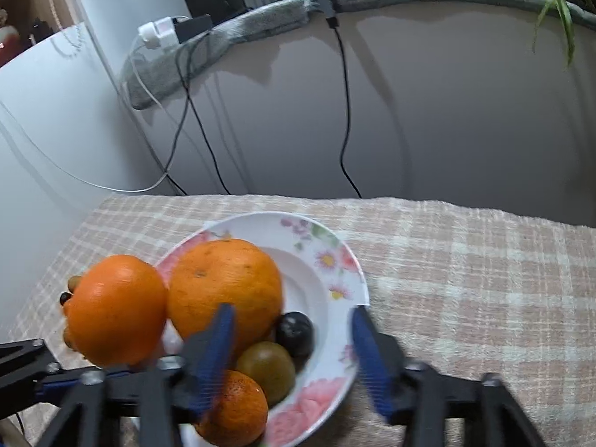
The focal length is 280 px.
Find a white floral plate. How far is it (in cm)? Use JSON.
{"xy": [321, 274], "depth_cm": 16.9}
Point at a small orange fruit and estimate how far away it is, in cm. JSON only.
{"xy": [234, 423], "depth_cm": 9.2}
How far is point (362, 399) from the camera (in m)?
0.13
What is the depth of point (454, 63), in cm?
21.6
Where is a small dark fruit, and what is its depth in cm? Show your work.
Pixel: (294, 328)
Opposite edges: (275, 334), (313, 334)
Apparent size = 313 − 275 = 38 px
Physical size ≈ 2.0 cm
Depth = focal length × physical size / apparent size = 280 × 2.0 / 38 = 14.7 cm
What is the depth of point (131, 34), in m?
0.42
